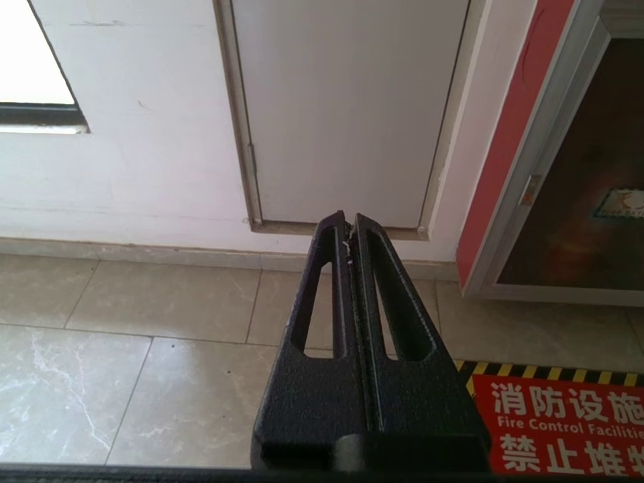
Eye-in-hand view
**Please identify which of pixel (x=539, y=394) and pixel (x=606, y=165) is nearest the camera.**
Pixel (x=606, y=165).

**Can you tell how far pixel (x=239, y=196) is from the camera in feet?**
4.2 feet.

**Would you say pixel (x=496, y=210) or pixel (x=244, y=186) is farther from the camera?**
Pixel (x=244, y=186).

